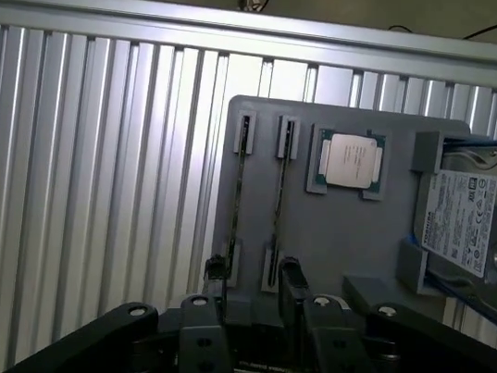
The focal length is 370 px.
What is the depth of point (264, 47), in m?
0.32
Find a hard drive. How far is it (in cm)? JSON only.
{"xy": [466, 218], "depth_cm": 23.4}
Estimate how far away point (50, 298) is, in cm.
32.9
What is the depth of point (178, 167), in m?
0.32
